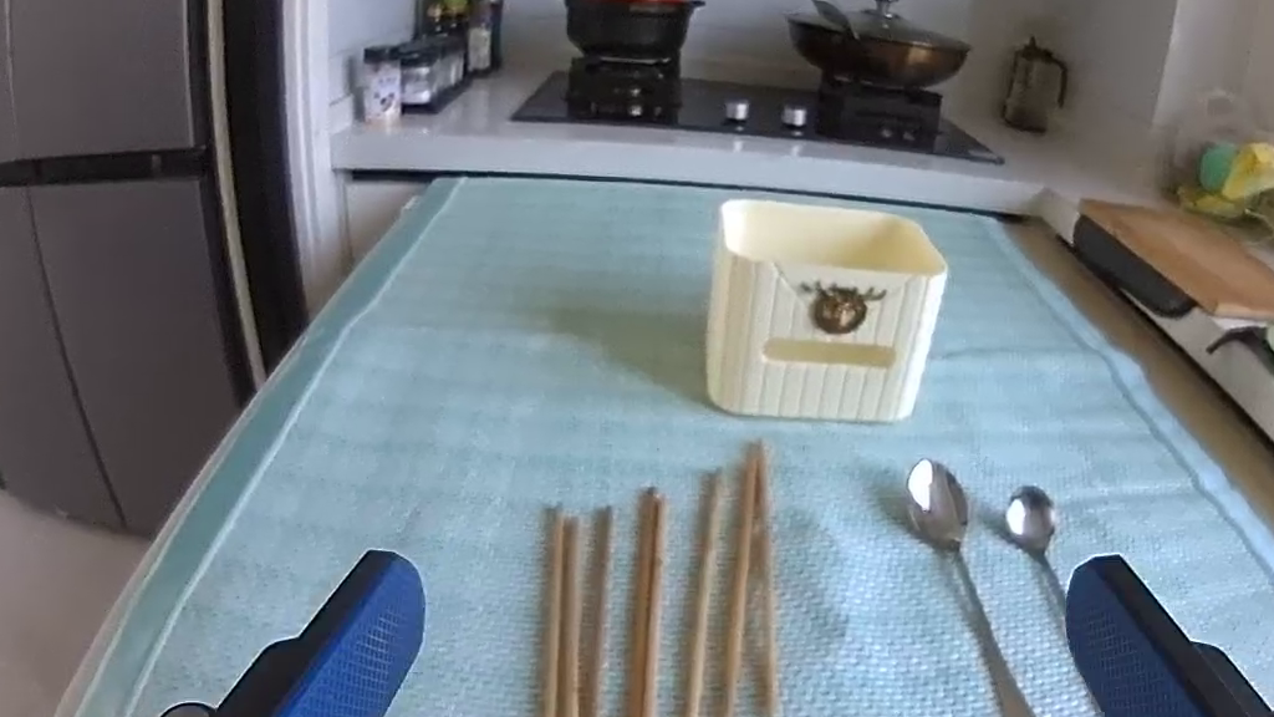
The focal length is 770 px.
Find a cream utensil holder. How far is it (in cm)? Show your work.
Location: (825, 300)
Edges: (710, 303), (935, 324)
Span in pixels = √((935 − 710)² + (324 − 303)²) = 226 px
True span ≈ 16.1 cm
Depth = focal length × true span / span in pixels = 770 × 16.1 / 226 = 54.9 cm
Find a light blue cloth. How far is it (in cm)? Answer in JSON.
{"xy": [508, 362], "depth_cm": 59.7}
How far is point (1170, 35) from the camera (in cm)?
104.1
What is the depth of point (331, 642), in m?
0.081
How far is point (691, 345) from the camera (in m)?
0.652
